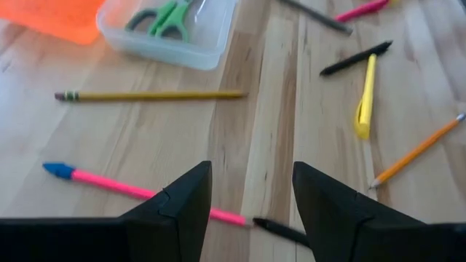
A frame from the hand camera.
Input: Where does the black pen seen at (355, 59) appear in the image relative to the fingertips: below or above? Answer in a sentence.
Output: In the image, the black pen seen at (355, 59) is above the fingertips.
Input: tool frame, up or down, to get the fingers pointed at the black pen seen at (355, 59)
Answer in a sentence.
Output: In the gripper's own frame, pointing straight at the black pen seen at (355, 59) requires the gripper to move up.
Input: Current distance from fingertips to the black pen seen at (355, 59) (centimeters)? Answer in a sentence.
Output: Distance from the claw tips to the black pen seen at (355, 59) is estimated at 27.8 centimeters.
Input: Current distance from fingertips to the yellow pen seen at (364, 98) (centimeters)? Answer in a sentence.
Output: Distance from the claw tips to the yellow pen seen at (364, 98) is estimated at 23.1 centimeters.
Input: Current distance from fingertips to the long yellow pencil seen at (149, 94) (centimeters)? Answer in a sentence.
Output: Distance from the claw tips to the long yellow pencil seen at (149, 94) is estimated at 17.1 centimeters.
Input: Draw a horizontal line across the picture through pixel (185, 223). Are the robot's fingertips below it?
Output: No.
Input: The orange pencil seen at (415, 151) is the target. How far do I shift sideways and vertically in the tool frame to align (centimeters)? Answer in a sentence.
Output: The sideways and vertical offset from the gripper's axis to the orange pencil seen at (415, 151) is 18.9 centimeters right and 5.2 centimeters down.
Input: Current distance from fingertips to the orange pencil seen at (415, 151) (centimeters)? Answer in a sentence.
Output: Distance from the claw tips to the orange pencil seen at (415, 151) is estimated at 24.1 centimeters.
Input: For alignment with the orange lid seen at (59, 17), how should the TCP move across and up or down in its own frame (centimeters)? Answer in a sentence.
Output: The in-plane displacement from the gripper axis to the orange lid seen at (59, 17) amounts to 20.8 centimeters left and 8.8 centimeters up.
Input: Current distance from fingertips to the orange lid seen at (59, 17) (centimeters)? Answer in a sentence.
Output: Distance from the claw tips to the orange lid seen at (59, 17) is estimated at 29.7 centimeters.
